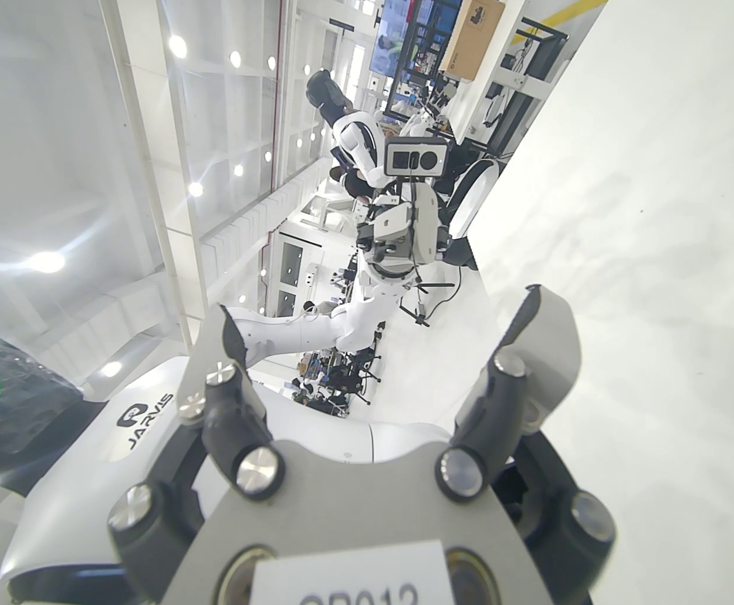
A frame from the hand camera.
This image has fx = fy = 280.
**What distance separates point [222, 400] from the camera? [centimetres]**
~7.5 centimeters.

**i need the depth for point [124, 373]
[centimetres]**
~482.4 centimeters.

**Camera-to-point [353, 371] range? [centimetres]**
~432.7 centimeters.

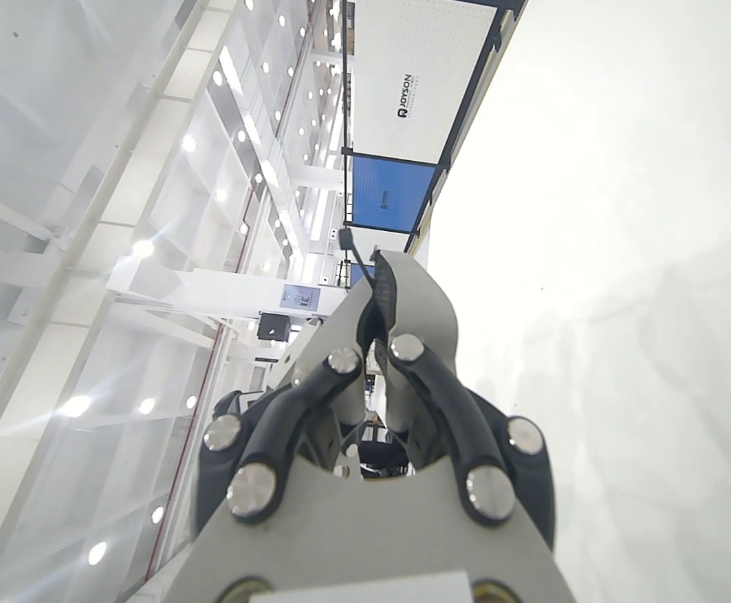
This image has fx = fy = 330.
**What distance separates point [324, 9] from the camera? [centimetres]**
~683.8 centimeters.

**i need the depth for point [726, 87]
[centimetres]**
~10.5 centimeters.

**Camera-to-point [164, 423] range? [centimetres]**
~630.1 centimeters.

